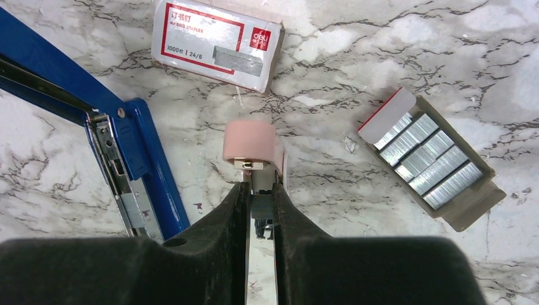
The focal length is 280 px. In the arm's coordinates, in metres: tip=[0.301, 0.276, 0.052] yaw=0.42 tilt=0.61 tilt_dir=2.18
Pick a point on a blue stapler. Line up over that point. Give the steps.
Blue stapler: at (42, 76)
Spot straight below the gripper: (265, 180)
Gap right in the image ≈ -0.090 m
Gap up in the image ≈ 0.060 m
Image right, in the arm's axes = (cos(yaw), sin(yaw)) = (cos(0.42), sin(0.42)) = (0.913, 0.408)
Image up, in the arm's axes = (-sin(yaw), cos(yaw)) = (-0.408, 0.913)
Move = gap right × image right + gap up × image up = -0.090 × (0.913, 0.408) + 0.060 × (-0.408, 0.913) = (-0.107, 0.018) m
Target = tip + move = (0.301, 0.276) + (-0.107, 0.018) = (0.194, 0.294) m
Distance to move = √((-0.107)² + 0.018²) = 0.109 m
Lined up before moving (within 0.02 m)? 0.109 ≥ 0.02, so no
